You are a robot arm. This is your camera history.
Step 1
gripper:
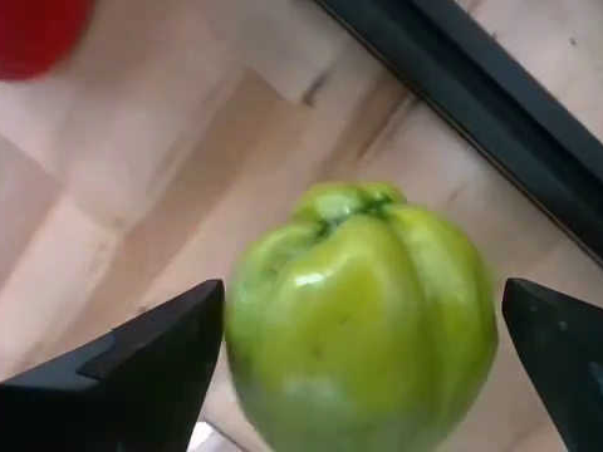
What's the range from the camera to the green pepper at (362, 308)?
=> 3.3 inches
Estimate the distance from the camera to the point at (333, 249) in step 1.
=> 3.5 inches
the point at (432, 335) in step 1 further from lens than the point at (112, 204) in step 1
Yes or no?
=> no
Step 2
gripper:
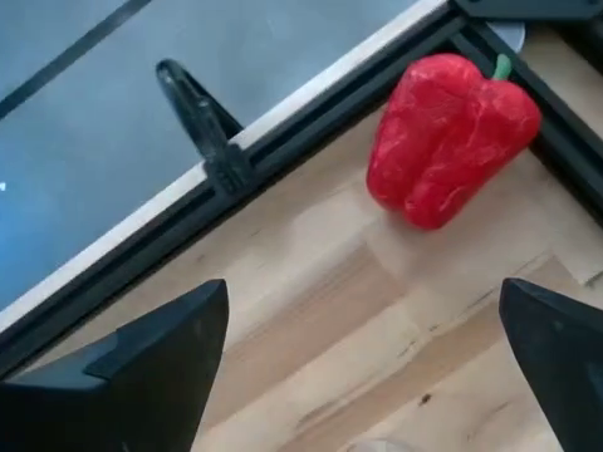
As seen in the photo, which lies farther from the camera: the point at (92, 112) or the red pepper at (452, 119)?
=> the point at (92, 112)
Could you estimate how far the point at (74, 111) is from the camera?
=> 55.2 inches
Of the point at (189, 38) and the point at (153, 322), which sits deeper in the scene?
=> the point at (189, 38)
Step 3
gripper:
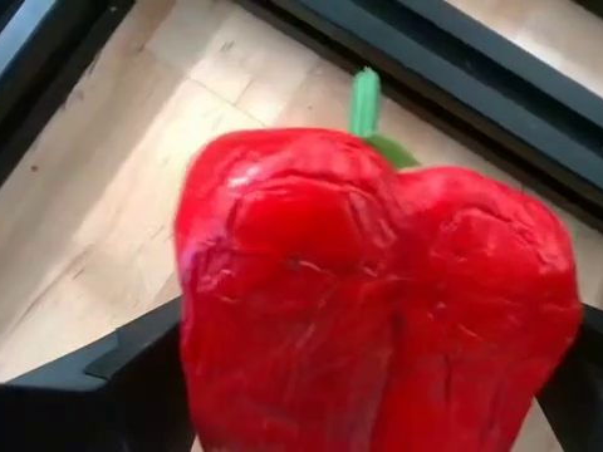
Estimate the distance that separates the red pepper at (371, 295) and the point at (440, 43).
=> 3.0 inches
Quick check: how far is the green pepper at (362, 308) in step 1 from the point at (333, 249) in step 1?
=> 0.6 inches
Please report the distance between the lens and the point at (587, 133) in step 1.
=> 4.1 inches
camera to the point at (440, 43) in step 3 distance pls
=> 4.1 inches
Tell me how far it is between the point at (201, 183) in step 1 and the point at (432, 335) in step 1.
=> 3.6 inches
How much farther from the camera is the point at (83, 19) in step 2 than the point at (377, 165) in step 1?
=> 52.8 inches
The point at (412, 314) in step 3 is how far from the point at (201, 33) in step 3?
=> 4.0 inches
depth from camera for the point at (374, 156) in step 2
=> 7.6 inches
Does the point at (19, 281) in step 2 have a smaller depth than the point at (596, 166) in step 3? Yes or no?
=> no
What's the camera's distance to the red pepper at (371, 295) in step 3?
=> 2.6 inches
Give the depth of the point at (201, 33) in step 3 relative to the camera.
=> 4.8 inches
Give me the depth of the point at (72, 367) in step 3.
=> 2.5 inches
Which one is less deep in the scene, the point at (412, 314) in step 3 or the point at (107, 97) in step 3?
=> the point at (412, 314) in step 3
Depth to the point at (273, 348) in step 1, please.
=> 3.5 inches
